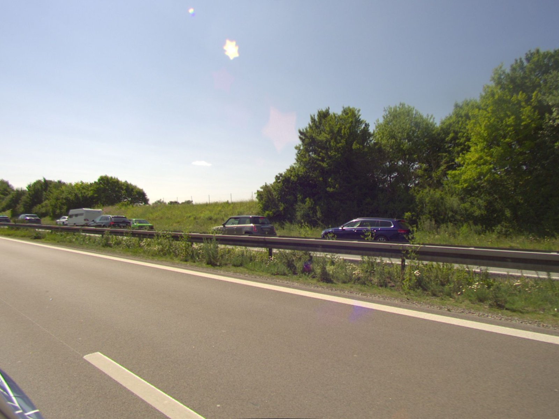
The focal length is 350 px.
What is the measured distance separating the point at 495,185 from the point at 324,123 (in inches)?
1103

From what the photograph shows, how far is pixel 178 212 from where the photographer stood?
57.1 m

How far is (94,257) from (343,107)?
1188 cm

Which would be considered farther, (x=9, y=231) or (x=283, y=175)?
(x=283, y=175)

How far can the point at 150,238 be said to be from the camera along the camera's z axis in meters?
14.1

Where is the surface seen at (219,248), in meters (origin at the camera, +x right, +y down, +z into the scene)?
(-1.81, 1.13, 10.49)

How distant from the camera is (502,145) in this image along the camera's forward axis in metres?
25.1

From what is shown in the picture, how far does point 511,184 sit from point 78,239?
29399 millimetres

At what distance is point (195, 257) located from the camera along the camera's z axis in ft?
37.6

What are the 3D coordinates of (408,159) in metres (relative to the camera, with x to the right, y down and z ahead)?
(13.73, -5.24, 37.17)

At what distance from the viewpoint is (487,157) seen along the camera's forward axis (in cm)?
2551

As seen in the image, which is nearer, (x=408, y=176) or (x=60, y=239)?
(x=60, y=239)

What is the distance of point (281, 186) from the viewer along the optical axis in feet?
128

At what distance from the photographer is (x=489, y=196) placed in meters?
28.4

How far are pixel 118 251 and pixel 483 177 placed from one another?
27760mm

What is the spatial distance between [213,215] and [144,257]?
122 feet

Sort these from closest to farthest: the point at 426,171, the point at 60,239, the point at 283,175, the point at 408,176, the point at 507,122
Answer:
the point at 60,239, the point at 507,122, the point at 426,171, the point at 408,176, the point at 283,175

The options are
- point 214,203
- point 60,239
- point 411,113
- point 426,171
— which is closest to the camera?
point 411,113

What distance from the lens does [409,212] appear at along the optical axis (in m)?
30.3

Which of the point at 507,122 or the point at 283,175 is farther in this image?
the point at 283,175

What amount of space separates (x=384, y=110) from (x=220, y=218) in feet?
150

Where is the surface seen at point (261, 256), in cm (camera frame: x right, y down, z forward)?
(-56, 143, 1084)

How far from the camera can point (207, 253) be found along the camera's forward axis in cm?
1012
